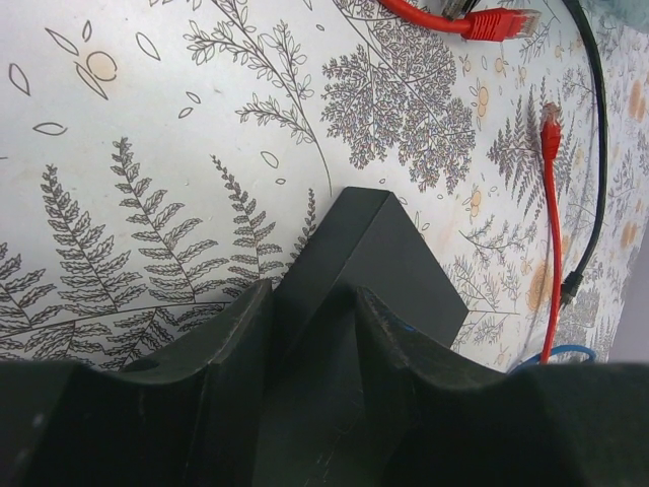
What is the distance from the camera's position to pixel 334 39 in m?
0.153

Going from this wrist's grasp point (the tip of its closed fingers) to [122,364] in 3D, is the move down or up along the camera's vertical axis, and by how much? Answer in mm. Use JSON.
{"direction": "down", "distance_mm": 19}

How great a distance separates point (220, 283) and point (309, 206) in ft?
0.155

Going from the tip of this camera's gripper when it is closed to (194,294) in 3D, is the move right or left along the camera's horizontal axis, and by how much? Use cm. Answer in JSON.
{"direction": "left", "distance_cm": 4.0}

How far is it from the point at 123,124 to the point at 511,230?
0.873 feet

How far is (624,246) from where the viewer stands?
0.530 m

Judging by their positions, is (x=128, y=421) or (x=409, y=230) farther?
(x=409, y=230)

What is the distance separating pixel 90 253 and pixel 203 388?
2.78 inches

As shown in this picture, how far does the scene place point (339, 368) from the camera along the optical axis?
6.00 inches

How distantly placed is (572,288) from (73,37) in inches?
16.00

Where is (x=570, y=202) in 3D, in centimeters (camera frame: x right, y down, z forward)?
(23.2, -4.1, 36.0)

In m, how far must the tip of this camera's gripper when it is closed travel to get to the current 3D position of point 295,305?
0.008

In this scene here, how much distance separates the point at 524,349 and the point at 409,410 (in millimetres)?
341

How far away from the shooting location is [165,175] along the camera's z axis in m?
0.121

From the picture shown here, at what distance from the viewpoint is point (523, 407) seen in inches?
1.42

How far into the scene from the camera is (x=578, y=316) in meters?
0.446

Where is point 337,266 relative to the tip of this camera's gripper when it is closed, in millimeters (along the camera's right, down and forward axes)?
(9, -11, -3)

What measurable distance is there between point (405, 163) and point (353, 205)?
50 millimetres

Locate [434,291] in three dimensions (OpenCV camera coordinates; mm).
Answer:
(56, 21, 190)

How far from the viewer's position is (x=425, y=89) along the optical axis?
0.639 feet

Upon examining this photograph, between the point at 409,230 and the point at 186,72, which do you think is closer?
the point at 186,72

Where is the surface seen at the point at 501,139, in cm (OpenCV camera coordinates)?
(11.8, -6.9, 25.3)

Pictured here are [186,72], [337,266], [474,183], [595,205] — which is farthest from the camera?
[595,205]

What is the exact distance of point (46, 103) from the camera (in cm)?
9.9

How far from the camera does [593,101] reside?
351 mm

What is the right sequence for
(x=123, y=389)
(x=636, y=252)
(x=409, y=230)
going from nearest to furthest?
(x=123, y=389), (x=409, y=230), (x=636, y=252)

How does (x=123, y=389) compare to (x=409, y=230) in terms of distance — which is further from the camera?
(x=409, y=230)
